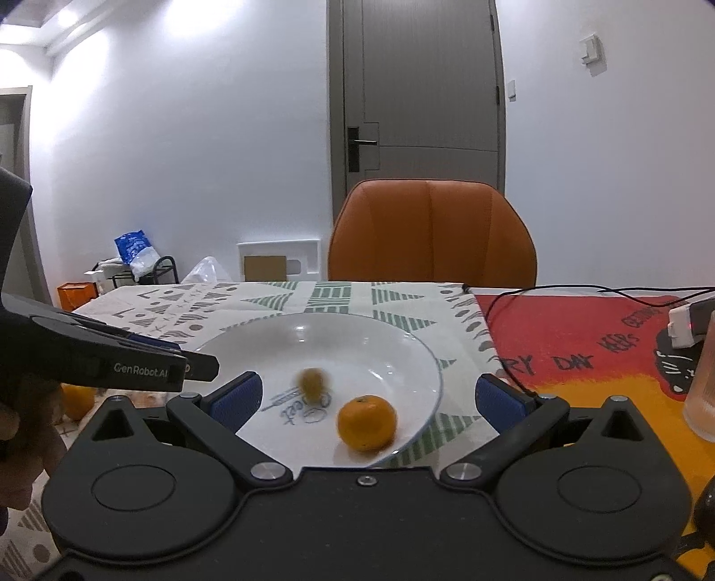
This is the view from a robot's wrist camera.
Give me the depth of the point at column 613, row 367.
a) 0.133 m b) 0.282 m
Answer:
b
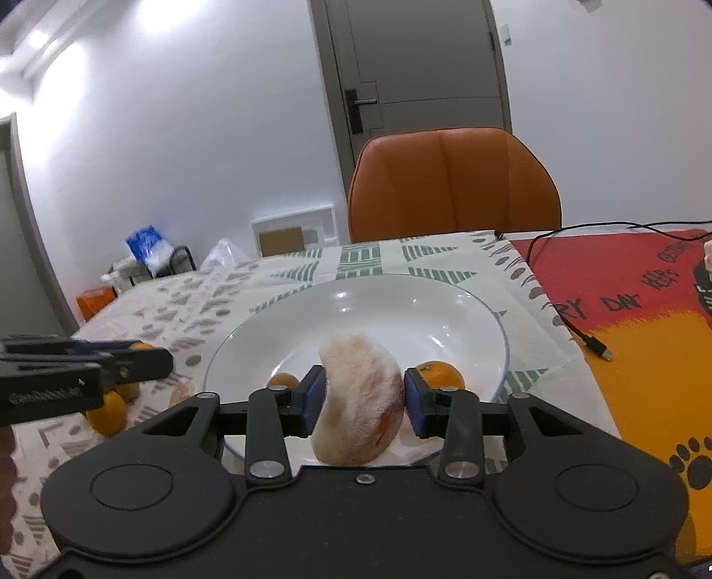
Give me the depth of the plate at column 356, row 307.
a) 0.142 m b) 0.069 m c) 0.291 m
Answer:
c
